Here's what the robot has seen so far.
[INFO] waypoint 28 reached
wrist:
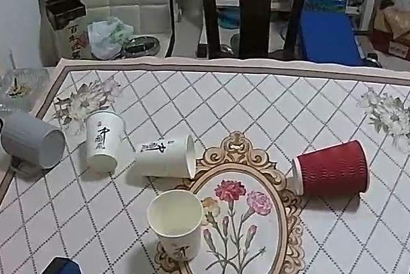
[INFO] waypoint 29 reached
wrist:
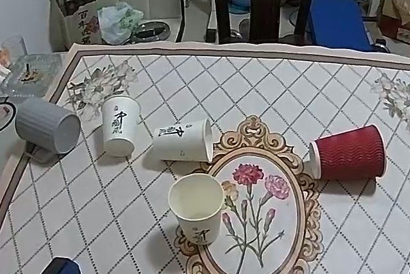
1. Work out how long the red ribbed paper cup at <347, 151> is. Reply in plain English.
I'd say 11.5 cm.
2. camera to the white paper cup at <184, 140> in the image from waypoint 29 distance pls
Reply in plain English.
The depth is 61.2 cm.
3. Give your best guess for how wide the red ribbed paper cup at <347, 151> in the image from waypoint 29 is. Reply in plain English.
The red ribbed paper cup at <347, 151> in the image from waypoint 29: about 7.4 cm.
